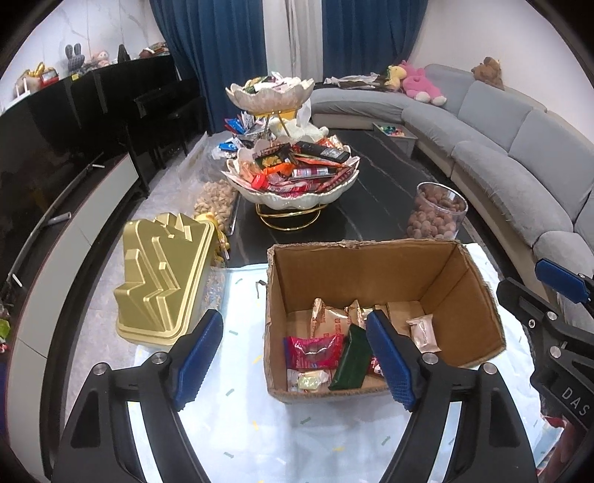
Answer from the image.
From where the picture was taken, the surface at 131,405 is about 23 cm away.
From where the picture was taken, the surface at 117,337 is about 71 cm away.
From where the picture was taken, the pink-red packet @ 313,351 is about 26 cm away.
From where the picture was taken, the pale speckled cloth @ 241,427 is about 23 cm away.
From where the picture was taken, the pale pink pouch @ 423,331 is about 27 cm away.
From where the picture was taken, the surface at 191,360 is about 7 cm away.
